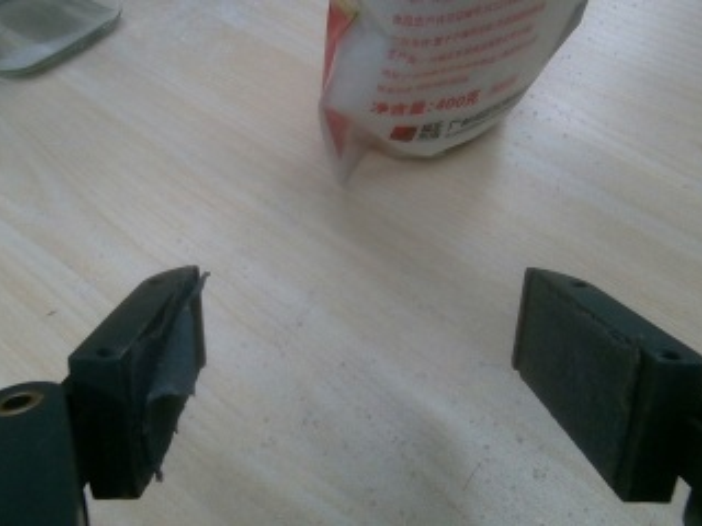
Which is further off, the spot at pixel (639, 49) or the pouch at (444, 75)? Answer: spot at pixel (639, 49)
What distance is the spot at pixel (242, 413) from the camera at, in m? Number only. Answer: 0.135
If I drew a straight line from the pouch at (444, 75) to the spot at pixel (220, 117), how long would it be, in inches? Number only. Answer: 4.0
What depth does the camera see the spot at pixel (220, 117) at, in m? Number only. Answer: 0.201
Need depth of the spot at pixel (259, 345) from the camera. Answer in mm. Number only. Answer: 147
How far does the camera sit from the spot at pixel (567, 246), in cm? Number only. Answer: 17.8
